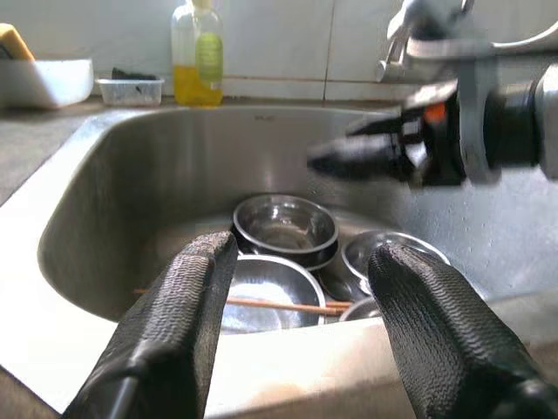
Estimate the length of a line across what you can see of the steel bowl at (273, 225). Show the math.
True span ≈ 15.8 cm
Edges: (233, 215), (337, 242)
Apparent span = √((337 − 233)² + (242 − 215)²) = 107 px
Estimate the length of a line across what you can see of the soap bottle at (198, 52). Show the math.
True span ≈ 7.0 cm
Edges: (172, 54), (222, 52)
Apparent span = √((222 − 172)² + (54 − 52)²) = 50 px
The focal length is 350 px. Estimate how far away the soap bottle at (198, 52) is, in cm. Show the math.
Depth = focal length × true span / apparent span = 350 × 7.0 / 50 = 49.0 cm
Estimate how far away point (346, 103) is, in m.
0.622
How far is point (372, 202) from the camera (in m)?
0.595
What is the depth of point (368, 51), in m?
0.618
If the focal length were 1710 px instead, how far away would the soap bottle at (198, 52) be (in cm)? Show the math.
Depth = focal length × true span / apparent span = 1710 × 7.0 / 50 = 239.4 cm
